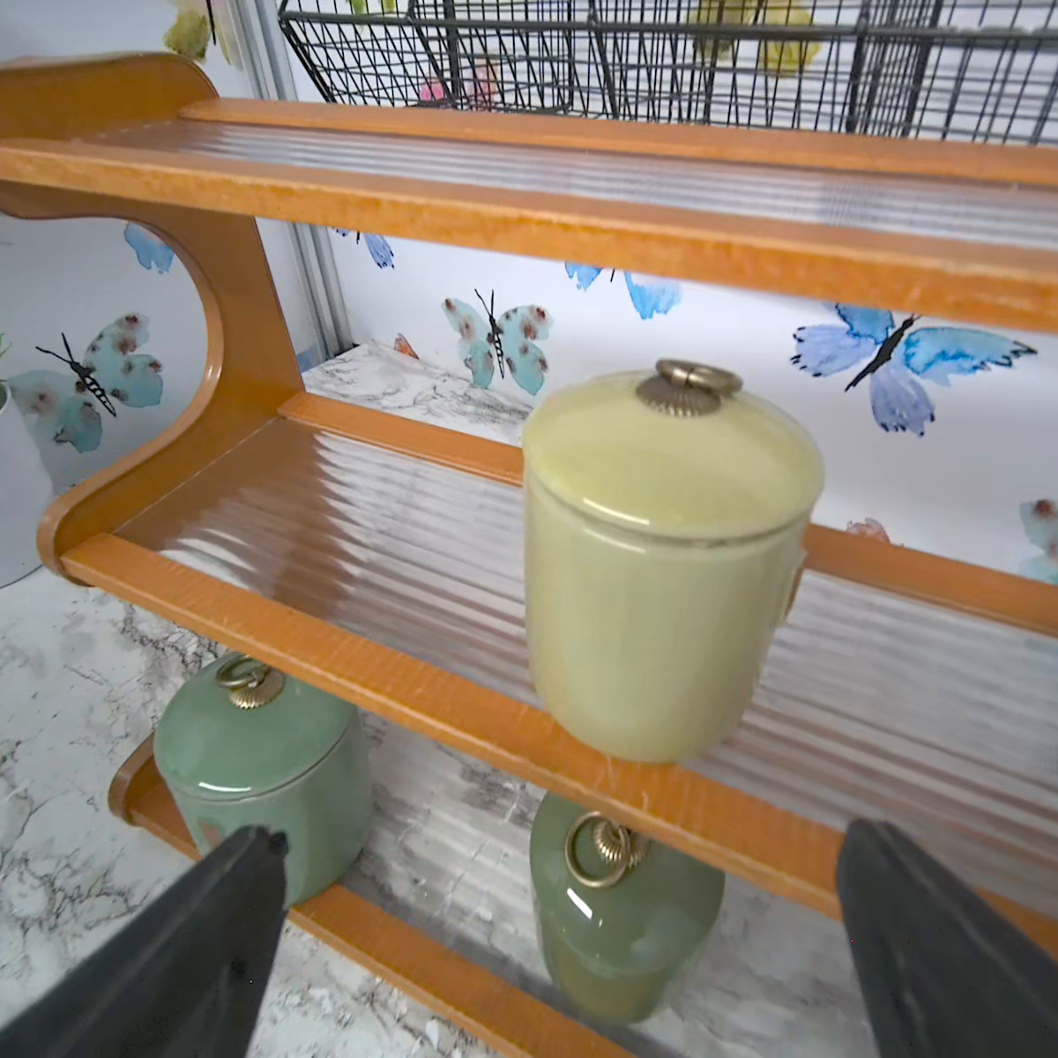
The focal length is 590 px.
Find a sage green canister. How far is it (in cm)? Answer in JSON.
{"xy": [257, 740], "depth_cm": 23.5}
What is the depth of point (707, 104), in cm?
37.6
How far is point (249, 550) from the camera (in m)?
0.255
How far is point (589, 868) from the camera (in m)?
0.212
